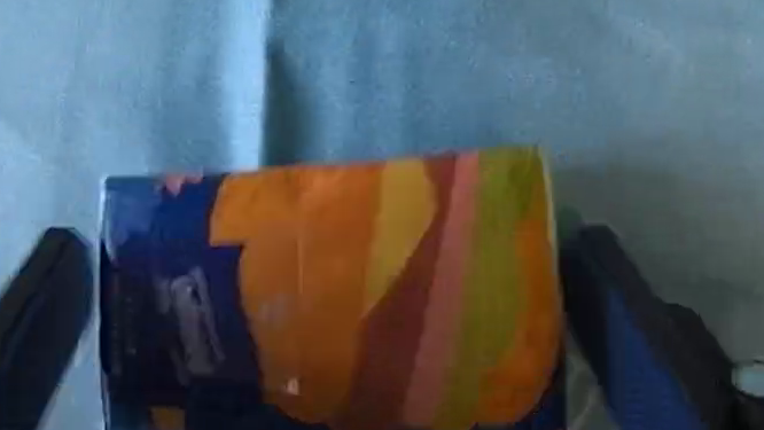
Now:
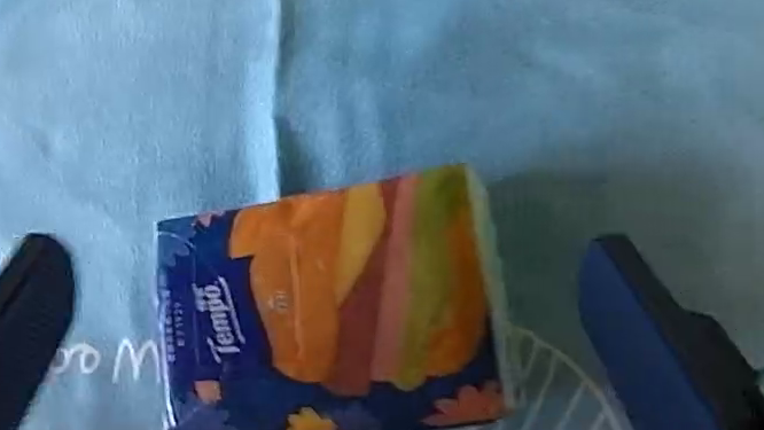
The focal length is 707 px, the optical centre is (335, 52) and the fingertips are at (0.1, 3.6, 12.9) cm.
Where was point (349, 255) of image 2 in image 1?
[382, 256]
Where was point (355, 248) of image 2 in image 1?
[390, 248]
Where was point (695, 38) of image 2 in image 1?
out of view
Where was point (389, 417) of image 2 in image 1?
out of view
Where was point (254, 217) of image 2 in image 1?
[246, 189]
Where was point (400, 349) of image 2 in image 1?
[443, 389]
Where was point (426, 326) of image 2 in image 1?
[480, 361]
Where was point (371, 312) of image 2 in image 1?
[407, 336]
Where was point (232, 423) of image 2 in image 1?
out of view
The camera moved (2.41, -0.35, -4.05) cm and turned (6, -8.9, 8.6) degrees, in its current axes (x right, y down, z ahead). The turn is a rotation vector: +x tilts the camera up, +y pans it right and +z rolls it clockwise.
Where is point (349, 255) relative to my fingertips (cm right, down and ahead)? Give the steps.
In image 1: (382, 256)
Lens distortion: small
With the camera's turn undone = (382, 256) rotated by (-6, 8.9, -8.6) degrees = (536, 327)
Disparity in x = 536 - 349 = 187 px
Pixels from centre = 536 - 335 = 201 px
Depth = (focal length · move right - pixels from centre · move ahead) / disparity = (707 · 2.41 - 201 · (-4.05)) / 187 = (1703.87 - (-814.05)) / 187 = 2517.92 / 187 = 13.5 cm
Right of the camera ≈ 0.3 cm
Down from the camera ≈ 4.0 cm
Offset = (right, down, depth) - fingertips = (0.3, 4.0, 13.5) - (0.1, 3.6, 12.9) = (0.2, 0.4, 0.6) cm
Between the fingers? yes
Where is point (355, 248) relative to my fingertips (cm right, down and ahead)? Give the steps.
In image 1: (390, 248)
Lens distortion: small
With the camera's turn undone = (390, 248) rotated by (-6, 8.9, -8.6) degrees = (543, 317)
Disparity in x = 543 - 355 = 188 px
Pixels from centre = 543 - 335 = 208 px
Depth = (focal length · move right - pixels from centre · move ahead) / disparity = (707 · 2.41 - 208 · (-4.05)) / 188 = (1703.87 - (-842.4)) / 188 = 2546.27 / 188 = 13.5 cm
Right of the camera = (x - centre x) · depth / focal length = (355 - 335) · 13.5 / 707 = 0.4 cm
Down from the camera = (y - centre y) · depth / focal length = (248 - 52) · 13.5 / 707 = 3.7 cm
Offset = (right, down, depth) - fingertips = (0.4, 3.7, 13.5) - (0.1, 3.6, 12.9) = (0.3, 0.1, 0.6) cm
Between the fingers? maybe
